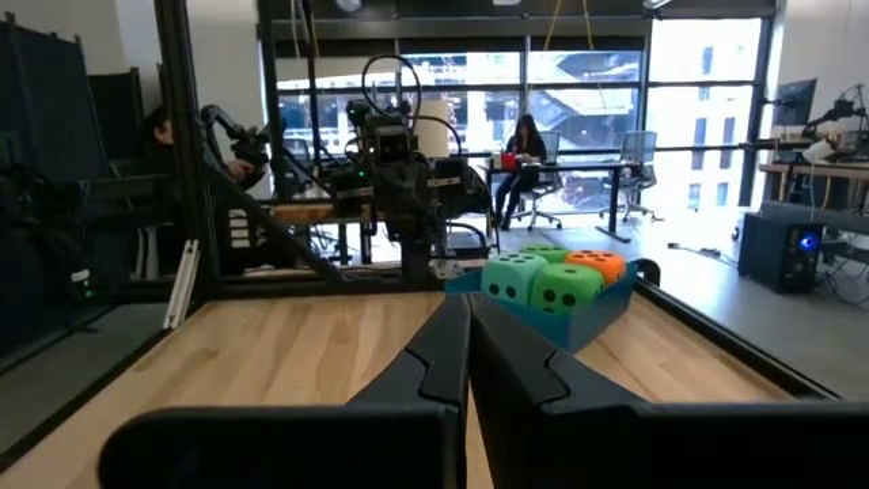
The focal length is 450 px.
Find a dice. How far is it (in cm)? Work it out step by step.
Position in the image: (511, 269)
Edge pixels: (484, 269), (533, 281)
Apparent size = √((533 - 484)² + (281 - 269)²) = 50 px
Real size ≈ 7.1 cm
Distance from the camera = focal length · real size / apparent size = 450 · 7.1 / 50 = 63.9 cm
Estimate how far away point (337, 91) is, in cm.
464.6
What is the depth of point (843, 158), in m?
2.791
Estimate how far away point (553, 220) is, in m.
4.697
